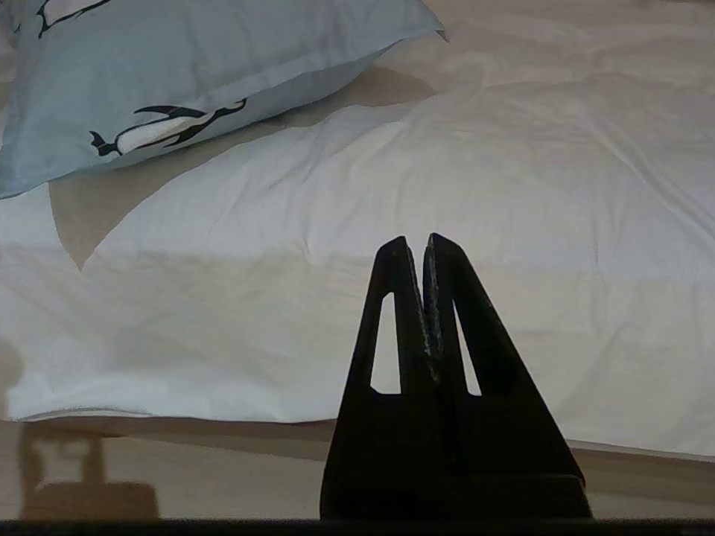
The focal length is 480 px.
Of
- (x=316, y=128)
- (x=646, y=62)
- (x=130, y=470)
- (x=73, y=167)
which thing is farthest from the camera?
(x=130, y=470)

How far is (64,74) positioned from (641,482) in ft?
2.569

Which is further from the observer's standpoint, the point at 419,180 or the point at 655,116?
the point at 655,116

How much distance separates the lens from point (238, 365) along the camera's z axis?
48.4 centimetres

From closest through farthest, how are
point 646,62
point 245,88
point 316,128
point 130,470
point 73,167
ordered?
1. point 73,167
2. point 245,88
3. point 316,128
4. point 646,62
5. point 130,470

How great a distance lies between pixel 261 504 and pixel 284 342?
44.0cm

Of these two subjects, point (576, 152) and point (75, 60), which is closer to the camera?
point (75, 60)

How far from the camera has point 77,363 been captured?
0.549 m

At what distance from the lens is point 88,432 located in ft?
2.812

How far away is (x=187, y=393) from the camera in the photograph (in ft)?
1.726

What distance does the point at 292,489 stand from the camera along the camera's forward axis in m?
0.768

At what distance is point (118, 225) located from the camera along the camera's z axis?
42.2 centimetres

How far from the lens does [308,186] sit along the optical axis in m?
0.416

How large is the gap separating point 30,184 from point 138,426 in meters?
0.613

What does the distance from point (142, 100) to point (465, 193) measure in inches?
10.26

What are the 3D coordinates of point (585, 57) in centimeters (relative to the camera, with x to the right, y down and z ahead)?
(28.6, -26.5, 58.9)

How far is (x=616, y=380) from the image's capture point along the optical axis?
40.9 centimetres

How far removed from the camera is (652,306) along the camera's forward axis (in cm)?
36.5

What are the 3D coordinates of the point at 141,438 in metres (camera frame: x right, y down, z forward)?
(-0.366, 0.289, 0.838)

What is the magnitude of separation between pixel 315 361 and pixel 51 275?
0.837 feet

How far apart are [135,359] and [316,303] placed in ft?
0.756

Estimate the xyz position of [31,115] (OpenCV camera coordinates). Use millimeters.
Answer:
(-228, -108, 353)
